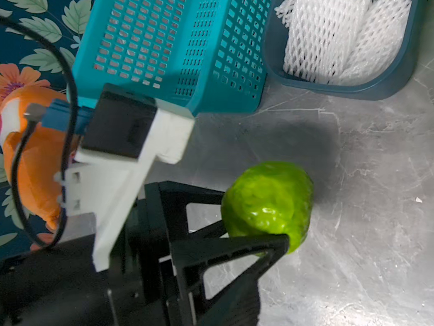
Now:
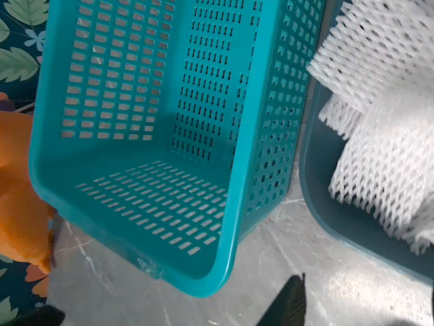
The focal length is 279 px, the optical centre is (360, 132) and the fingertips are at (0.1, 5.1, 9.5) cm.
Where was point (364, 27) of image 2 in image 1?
out of view
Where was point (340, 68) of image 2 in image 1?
out of view
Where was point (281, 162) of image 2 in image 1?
[254, 73]
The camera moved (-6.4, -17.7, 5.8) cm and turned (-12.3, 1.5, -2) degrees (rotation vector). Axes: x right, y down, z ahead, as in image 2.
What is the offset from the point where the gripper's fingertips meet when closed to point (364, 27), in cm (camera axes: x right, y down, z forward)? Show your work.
Same point in image 1: out of view, so can't triangulate
Depth ≈ 18.4 cm
Right of the camera ≈ 0.3 cm
Down from the camera ≈ -6.5 cm
From the fingertips = (right, down, depth) - fingertips = (0.3, -6.5, 18.4) - (0.1, 5.1, 9.5) = (0.2, -11.6, 8.9) cm
Between the fingers? no
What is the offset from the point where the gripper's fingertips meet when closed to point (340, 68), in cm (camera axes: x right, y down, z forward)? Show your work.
Same point in image 1: out of view, so can't triangulate
Depth ≈ 18.9 cm
Right of the camera ≈ -1.3 cm
Down from the camera ≈ -4.1 cm
From the fingertips = (right, down, depth) - fingertips = (-1.3, -4.1, 18.9) - (0.1, 5.1, 9.5) = (-1.4, -9.2, 9.4) cm
Between the fingers? no
